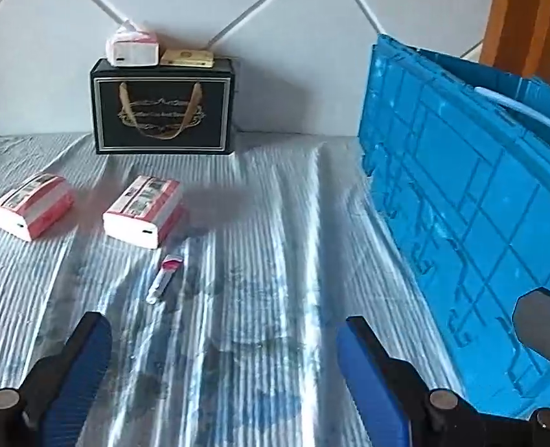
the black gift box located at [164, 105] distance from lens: 71.8 centimeters
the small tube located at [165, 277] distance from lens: 51.7 centimeters
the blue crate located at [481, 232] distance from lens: 37.1 centimeters
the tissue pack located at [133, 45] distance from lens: 63.8 centimeters
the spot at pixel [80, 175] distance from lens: 68.4 centimeters
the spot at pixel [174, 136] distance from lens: 76.2 centimeters
